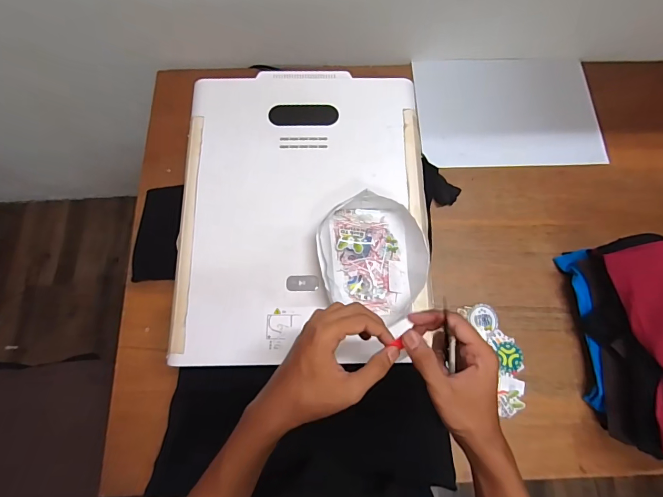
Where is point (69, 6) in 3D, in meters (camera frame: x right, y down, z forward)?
(-0.945, -0.875, 1.339)

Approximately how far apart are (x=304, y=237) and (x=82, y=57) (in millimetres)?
1404

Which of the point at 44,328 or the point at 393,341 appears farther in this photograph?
the point at 44,328

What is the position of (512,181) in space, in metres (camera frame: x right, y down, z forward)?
(0.402, -0.149, 0.825)

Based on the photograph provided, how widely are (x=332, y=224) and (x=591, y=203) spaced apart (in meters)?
0.596

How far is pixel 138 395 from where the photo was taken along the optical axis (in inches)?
27.41

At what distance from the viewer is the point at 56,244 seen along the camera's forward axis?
1.613m

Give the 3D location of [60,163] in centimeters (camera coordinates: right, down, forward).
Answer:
(-114.3, -35.9, 156.9)

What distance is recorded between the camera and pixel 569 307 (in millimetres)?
732

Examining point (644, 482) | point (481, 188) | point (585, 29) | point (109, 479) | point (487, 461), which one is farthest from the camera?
point (644, 482)

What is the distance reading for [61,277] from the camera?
5.142 feet

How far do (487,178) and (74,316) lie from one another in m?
1.586

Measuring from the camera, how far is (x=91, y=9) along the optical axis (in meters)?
1.387

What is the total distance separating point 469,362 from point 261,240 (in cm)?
36.4

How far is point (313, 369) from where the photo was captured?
345 millimetres

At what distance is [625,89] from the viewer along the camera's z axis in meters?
0.959

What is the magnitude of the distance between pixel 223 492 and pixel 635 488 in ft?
5.480

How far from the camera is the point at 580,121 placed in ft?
2.899

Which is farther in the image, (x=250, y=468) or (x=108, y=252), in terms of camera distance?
(x=108, y=252)

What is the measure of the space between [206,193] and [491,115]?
798 millimetres

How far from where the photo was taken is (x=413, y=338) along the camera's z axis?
0.361 meters

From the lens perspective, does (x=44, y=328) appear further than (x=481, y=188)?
Yes

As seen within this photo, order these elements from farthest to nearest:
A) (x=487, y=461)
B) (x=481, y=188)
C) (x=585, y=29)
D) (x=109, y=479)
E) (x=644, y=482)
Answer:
(x=644, y=482) → (x=585, y=29) → (x=481, y=188) → (x=109, y=479) → (x=487, y=461)
